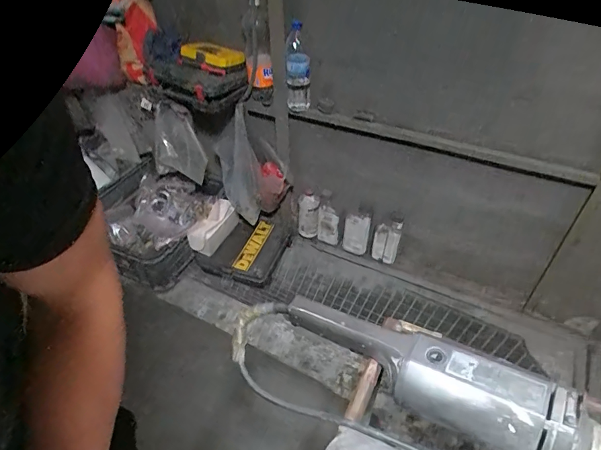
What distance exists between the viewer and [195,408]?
1181mm

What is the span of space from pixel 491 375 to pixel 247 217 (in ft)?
3.65

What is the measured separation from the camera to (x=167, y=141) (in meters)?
1.35

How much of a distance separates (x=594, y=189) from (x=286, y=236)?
3.295 ft

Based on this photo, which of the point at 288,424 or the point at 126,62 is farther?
the point at 126,62

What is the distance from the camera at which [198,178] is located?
144.0cm

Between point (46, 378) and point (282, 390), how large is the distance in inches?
37.48

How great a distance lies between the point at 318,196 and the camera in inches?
57.59

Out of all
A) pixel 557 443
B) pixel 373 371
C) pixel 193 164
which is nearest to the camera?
pixel 557 443

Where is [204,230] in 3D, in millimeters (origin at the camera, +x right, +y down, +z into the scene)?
(-327, 17, 1420)

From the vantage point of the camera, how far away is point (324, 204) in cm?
146.7

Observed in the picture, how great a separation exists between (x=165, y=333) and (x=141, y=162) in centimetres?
60.0

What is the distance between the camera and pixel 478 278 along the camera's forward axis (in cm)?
147.0

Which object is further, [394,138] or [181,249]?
[181,249]

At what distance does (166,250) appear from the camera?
1.37 m

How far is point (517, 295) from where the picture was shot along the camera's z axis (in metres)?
1.40

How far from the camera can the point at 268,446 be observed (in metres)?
1.09

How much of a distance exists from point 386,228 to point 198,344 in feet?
2.37

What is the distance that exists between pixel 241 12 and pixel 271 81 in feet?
0.66

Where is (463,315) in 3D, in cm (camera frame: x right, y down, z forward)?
(53.7, 29.8, 137.1)

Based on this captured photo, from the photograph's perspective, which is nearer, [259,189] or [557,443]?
[557,443]

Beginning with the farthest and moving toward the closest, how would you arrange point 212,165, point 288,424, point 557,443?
point 212,165 > point 288,424 > point 557,443

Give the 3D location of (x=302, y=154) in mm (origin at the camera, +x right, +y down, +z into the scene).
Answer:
(8, -233, 1367)
